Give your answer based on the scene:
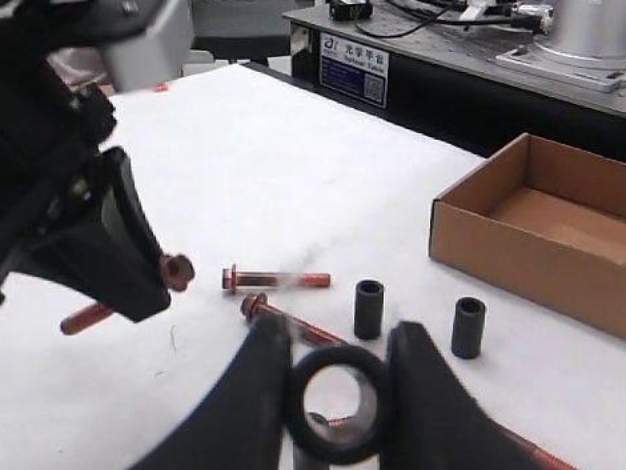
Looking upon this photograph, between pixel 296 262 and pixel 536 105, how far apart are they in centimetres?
30.5

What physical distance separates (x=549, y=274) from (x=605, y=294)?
0.03 m

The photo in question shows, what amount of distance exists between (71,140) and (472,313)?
238mm

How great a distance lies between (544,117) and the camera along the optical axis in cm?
60.5

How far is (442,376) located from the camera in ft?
0.32

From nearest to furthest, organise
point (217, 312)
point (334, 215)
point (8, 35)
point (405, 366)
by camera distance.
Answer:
point (405, 366) < point (8, 35) < point (217, 312) < point (334, 215)

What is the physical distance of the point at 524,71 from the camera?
632 mm

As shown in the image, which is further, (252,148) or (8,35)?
(252,148)

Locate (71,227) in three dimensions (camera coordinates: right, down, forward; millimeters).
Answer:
(-95, -3, 260)

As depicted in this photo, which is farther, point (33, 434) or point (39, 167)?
point (33, 434)

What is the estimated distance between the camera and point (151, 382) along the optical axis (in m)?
0.36

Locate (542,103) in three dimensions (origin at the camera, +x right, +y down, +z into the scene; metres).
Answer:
(0.217, -0.124, 0.600)

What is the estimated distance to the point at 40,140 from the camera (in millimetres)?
253

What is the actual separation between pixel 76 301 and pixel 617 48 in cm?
53.2

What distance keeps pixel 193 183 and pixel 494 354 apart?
29.8 centimetres

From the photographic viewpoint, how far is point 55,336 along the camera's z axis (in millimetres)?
397

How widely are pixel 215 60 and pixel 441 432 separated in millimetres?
1952

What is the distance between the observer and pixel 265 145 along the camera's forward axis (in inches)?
24.52

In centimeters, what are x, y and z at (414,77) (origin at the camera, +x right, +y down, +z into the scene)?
(11.3, -17.4, 70.6)

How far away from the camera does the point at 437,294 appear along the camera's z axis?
0.43 m

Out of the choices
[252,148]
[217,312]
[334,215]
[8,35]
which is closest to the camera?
[8,35]

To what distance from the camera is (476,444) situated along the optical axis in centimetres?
8.1

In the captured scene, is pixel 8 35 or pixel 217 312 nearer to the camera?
pixel 8 35
